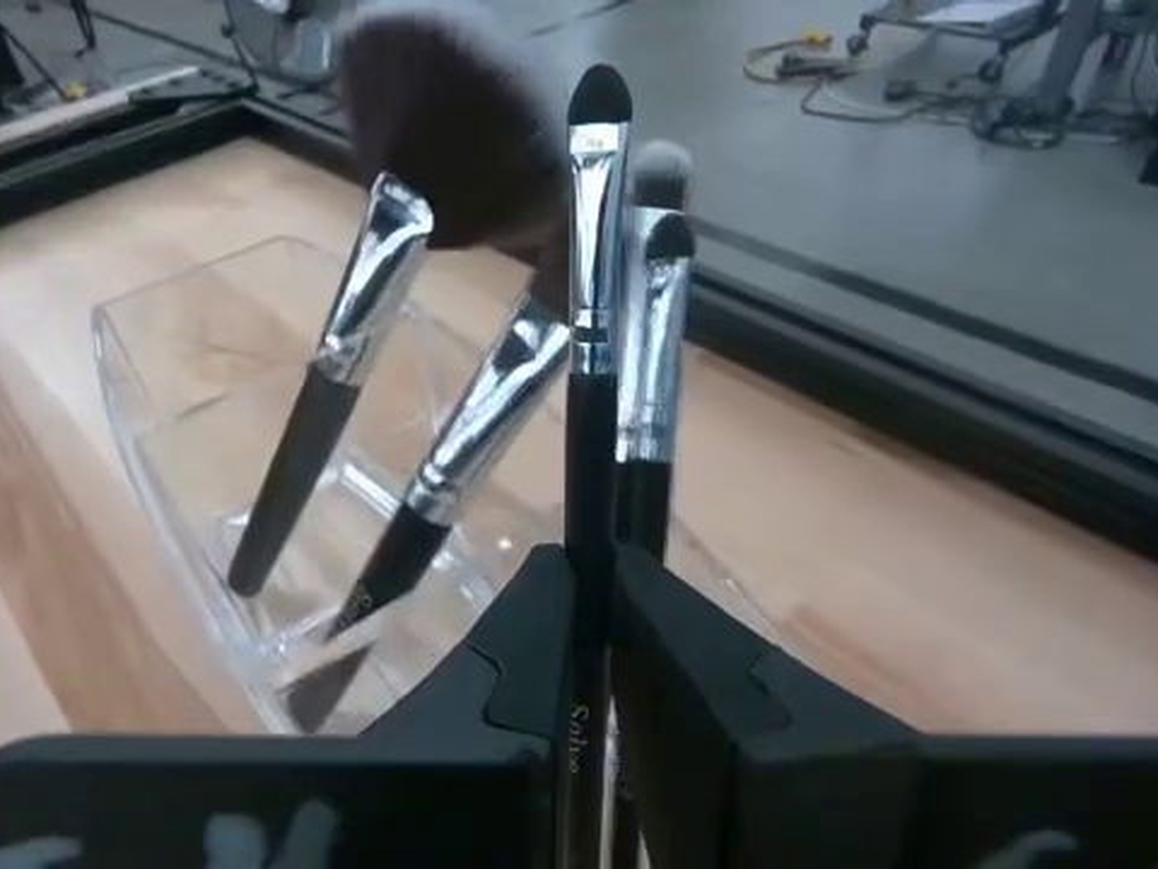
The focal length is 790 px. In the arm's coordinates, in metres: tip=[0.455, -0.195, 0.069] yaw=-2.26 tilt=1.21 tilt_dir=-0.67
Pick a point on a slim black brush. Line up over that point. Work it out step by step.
Slim black brush: pixel (589, 315)
Where the gripper would land: (587, 576)
Error right in the image ≈ 0.001 m
Error up in the image ≈ 0.019 m
Image right, in the arm's axes = (cos(yaw), sin(yaw)) = (cos(-2.26), sin(-2.26)) = (-0.636, -0.772)
Image up, in the arm's axes = (-sin(yaw), cos(yaw)) = (0.772, -0.636)
Move = error right × image right + error up × image up = 0.001 × (-0.636, -0.772) + 0.019 × (0.772, -0.636) = (0.014, -0.013) m
Goal = tip + move = (0.455, -0.195) + (0.014, -0.013) = (0.469, -0.208) m
Distance to move = √(0.014² + (-0.013)²) = 0.019 m
Lined up before moving (within 0.02 m)? 0.019 < 0.02, so yes
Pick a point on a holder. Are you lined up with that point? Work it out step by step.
Holder: pixel (174, 459)
Where the gripper would land: (587, 576)
Error right in the image ≈ -0.128 m
Error up in the image ≈ 0.120 m
Image right, in the arm's axes = (cos(yaw), sin(yaw)) = (cos(-2.26), sin(-2.26)) = (-0.636, -0.772)
Image up, in the arm's axes = (-sin(yaw), cos(yaw)) = (0.772, -0.636)
Move = error right × image right + error up × image up = -0.128 × (-0.636, -0.772) + 0.120 × (0.772, -0.636) = (0.174, 0.022) m
Goal = tip + move = (0.455, -0.195) + (0.174, 0.022) = (0.629, -0.173) m
Distance to move = √(0.174² + 0.022²) = 0.175 m
Lined up (within 0.02 m)? 0.175 ≥ 0.02, so no
